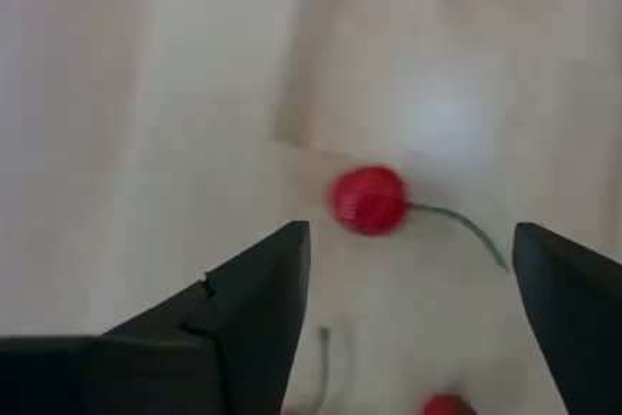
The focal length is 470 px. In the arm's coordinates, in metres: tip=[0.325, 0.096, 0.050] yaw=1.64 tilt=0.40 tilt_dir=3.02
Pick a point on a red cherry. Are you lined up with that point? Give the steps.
Red cherry: at (372, 198)
Spot straight below the gripper: (398, 228)
Error right in the picture ≈ -0.007 m
Error up in the picture ≈ 0.009 m
Picture right, in the arm's axes = (cos(yaw), sin(yaw)) = (cos(1.64), sin(1.64)) = (-0.069, 0.998)
Picture up, in the arm's axes = (-sin(yaw), cos(yaw)) = (-0.998, -0.069)
Move = error right × picture right + error up × picture up = -0.007 × (-0.069, 0.998) + 0.009 × (-0.998, -0.069) = (-0.008, -0.008) m
New position = tip + move = (0.325, 0.096) + (-0.008, -0.008) = (0.317, 0.088) m
Distance to move = √((-0.008)² + (-0.008)²) = 0.011 m
Lined up (within 0.02 m)? 0.011 < 0.02, so yes
